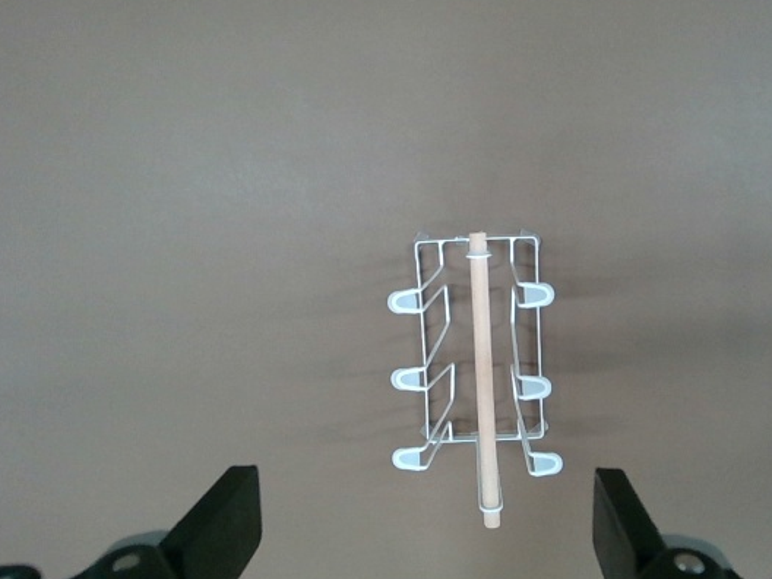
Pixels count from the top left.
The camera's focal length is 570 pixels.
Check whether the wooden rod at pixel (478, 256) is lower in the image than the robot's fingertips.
no
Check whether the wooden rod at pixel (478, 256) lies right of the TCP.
yes
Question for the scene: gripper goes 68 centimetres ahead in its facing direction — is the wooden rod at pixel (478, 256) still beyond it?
no
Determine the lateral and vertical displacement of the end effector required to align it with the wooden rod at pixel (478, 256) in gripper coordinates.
2.3 centimetres right, 6.2 centimetres up
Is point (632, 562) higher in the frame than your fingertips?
no
